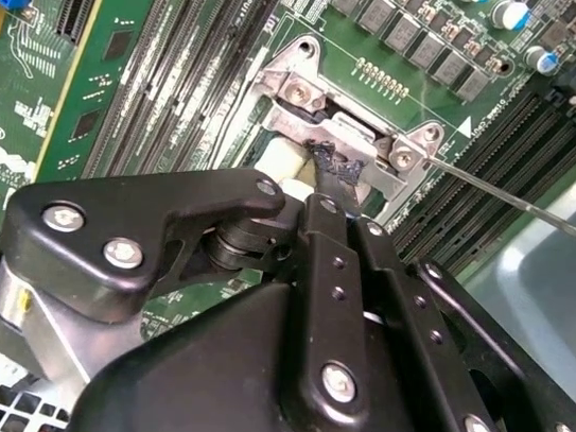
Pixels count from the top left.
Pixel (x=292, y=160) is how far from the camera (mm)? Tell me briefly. The camera is separated from pixel (x=292, y=160) by 153 mm.
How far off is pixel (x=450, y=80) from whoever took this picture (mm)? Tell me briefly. The distance between the lens and pixel (x=450, y=80) is 138 mm.
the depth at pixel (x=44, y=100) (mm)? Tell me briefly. The camera is separated from pixel (x=44, y=100) by 151 mm.
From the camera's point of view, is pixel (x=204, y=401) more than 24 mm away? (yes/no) Yes.
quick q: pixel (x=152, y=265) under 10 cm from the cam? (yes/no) Yes.
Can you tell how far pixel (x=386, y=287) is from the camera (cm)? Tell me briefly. From the lens, pixel (x=386, y=287) is about 9.8 cm away.
